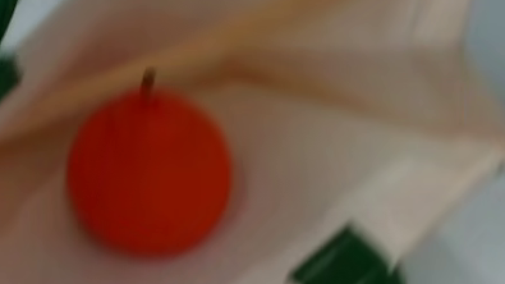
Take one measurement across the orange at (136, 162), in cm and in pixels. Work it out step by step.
Actual span ~ 8.5 cm
Endpoints: (90, 116), (208, 235)
Apparent span = sqrt((208 - 90)**2 + (235 - 116)**2) = 168 px
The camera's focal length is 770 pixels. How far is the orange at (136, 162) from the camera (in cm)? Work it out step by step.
Depth = focal length * actual span / apparent span = 770 * 8.5 / 168 = 39.0 cm
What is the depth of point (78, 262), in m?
0.397
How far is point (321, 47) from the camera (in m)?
0.420
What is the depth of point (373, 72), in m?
0.409
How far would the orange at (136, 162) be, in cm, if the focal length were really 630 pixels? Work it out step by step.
Depth = focal length * actual span / apparent span = 630 * 8.5 / 168 = 31.9 cm
